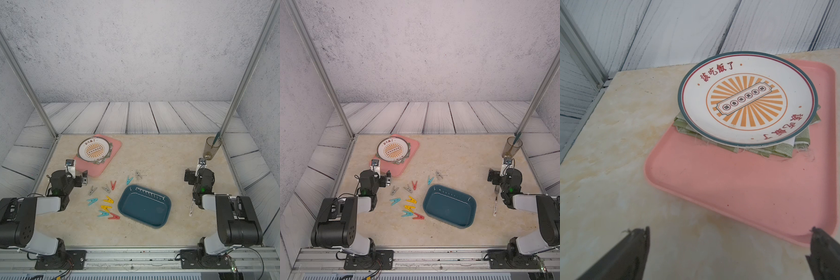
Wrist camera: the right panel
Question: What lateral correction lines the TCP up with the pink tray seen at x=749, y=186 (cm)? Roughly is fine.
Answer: right 3

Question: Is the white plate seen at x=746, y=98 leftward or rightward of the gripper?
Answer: right

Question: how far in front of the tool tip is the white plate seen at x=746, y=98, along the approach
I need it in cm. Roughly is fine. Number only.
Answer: 20

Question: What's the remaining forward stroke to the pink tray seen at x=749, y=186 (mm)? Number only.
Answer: 87

